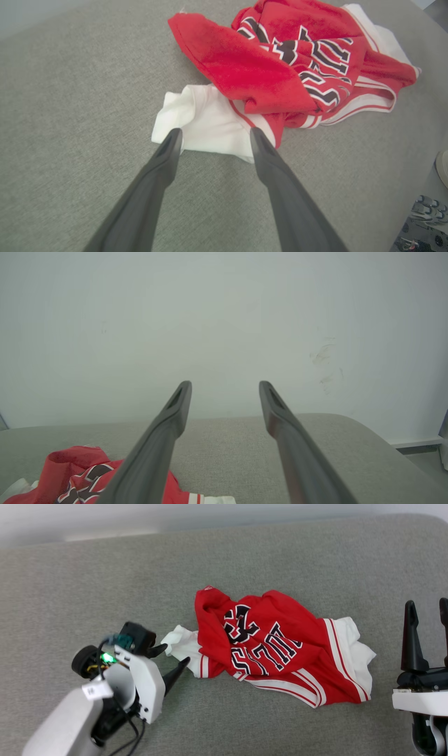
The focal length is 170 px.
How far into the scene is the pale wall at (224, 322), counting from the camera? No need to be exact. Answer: Roughly 548 millimeters from the viewpoint.
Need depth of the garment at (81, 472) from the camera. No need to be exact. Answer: Depth: 249 millimeters.
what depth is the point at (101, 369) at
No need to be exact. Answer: Estimated at 615 millimeters.
